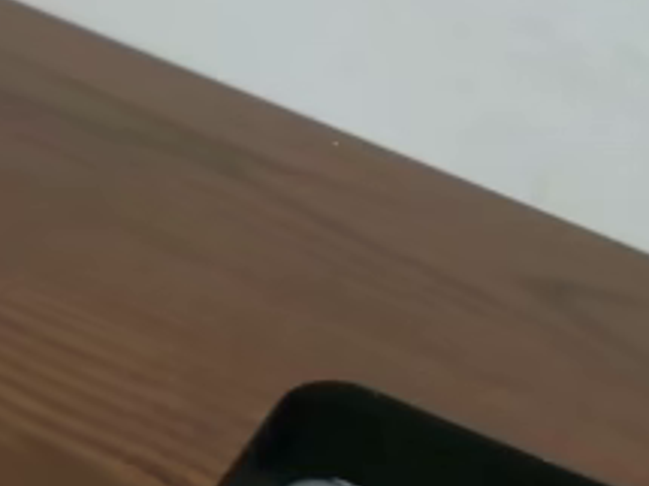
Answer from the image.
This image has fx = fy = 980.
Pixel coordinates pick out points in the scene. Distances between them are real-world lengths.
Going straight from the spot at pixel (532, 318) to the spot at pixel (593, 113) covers fifteen centimetres.
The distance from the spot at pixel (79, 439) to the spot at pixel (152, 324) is eight centimetres.
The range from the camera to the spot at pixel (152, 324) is forty-two centimetres.
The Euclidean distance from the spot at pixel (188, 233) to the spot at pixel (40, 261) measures seven centimetres.
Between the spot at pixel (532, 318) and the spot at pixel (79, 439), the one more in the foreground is the spot at pixel (79, 439).
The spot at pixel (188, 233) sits forty-nine centimetres from the camera.
